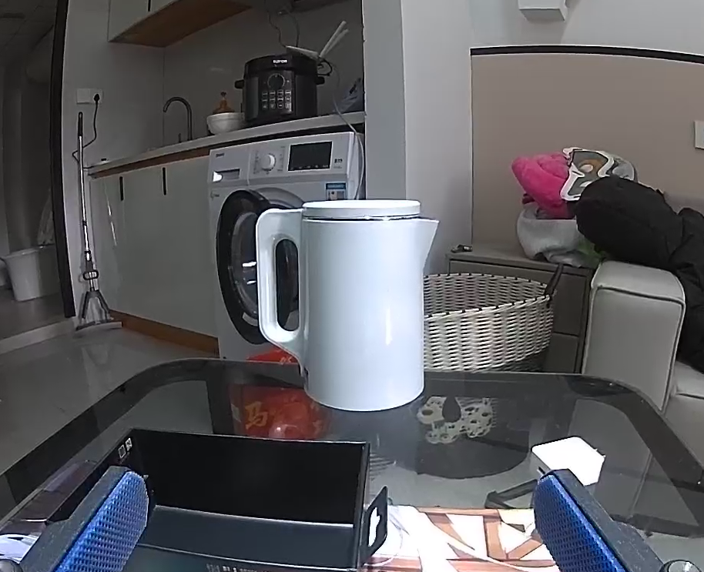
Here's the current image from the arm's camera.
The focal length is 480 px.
State how much farther from the camera the small white cube at (570, 455) is than the empty black box at (258, 532). [feet]

0.2 feet

Compute the depth of the printed mat at (474, 570) in camera coordinates. [feet]

0.9 feet

Could you tell me how far apart the empty black box at (258, 532) and the white kettle at (358, 301) really are? [feet]

0.8 feet

how far away is the white kettle at (358, 301) from the camera in this shot
[feet]

1.6 feet

how about the spot at pixel (13, 213), is it farther than 7 feet from the camera
Write 1 for yes and 0 for no.

1

Give an estimate of the distance between the printed mat at (474, 570) and the small white cube at (570, 455). [feet]

0.5 feet

Depth estimate for the spot at pixel (350, 63), please. [feet]

6.0 feet

